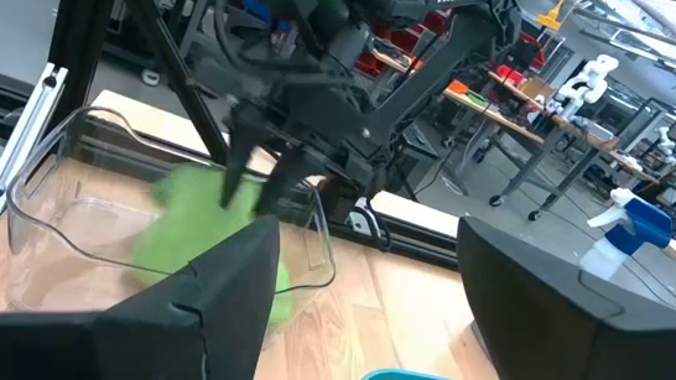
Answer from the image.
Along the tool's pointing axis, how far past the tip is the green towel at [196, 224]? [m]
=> approx. 0.206m
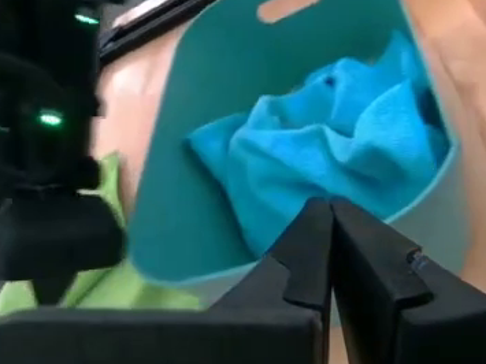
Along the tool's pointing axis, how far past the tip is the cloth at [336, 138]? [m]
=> approx. 0.164m
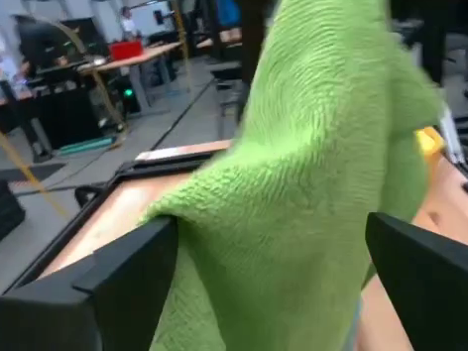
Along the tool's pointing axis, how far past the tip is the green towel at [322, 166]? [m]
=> approx. 0.009m
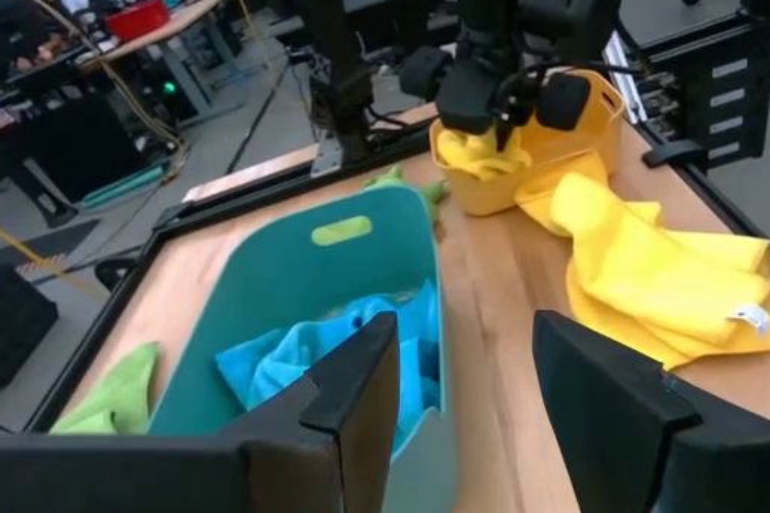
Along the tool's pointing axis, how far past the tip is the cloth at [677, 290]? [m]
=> approx. 0.230m
